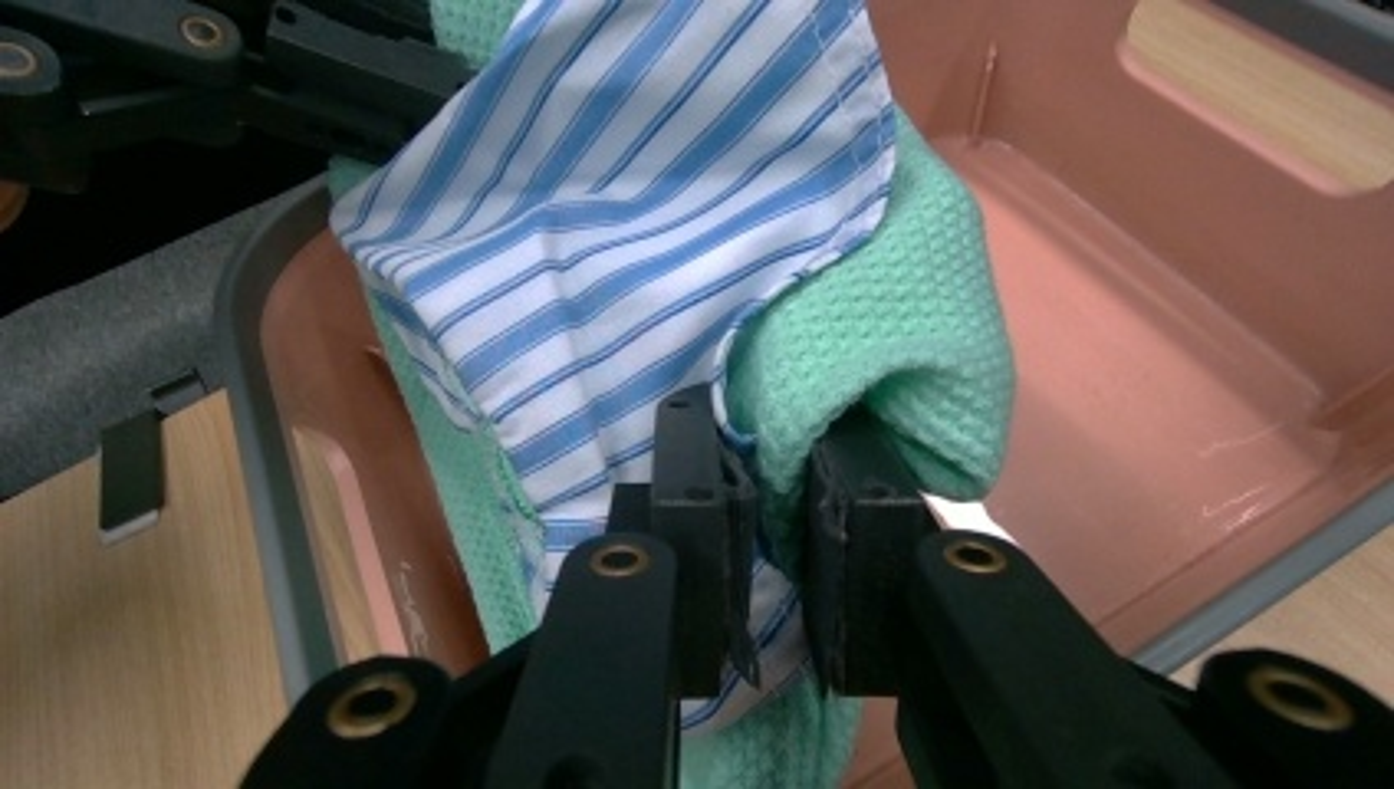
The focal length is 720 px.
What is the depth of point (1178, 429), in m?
0.211
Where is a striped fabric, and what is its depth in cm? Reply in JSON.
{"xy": [646, 172], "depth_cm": 10.3}
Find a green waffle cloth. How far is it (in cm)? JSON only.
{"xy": [882, 336], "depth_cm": 8.8}
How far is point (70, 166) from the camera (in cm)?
9.7
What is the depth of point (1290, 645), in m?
0.182
